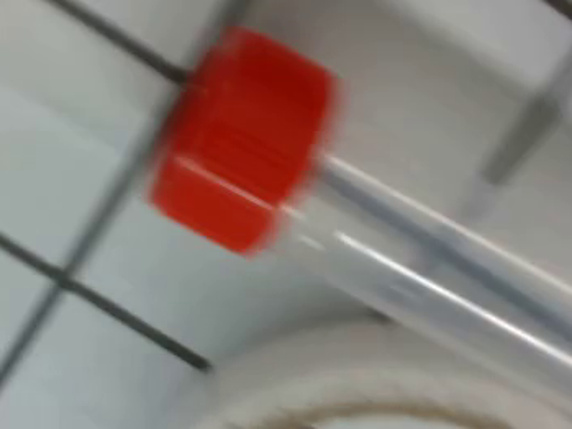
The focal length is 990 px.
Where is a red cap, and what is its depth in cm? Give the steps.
Location: (243, 138)
Edge pixels: (195, 231), (293, 51)
Apparent size = √((293 − 195)² + (231 − 51)²) = 205 px
Physical size ≈ 2.8 cm
Distance = focal length × physical size ÷ apparent size = 990 × 2.8 ÷ 205 = 13.5 cm
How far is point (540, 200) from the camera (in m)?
0.164
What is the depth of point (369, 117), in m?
0.160
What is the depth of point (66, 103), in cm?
16.1
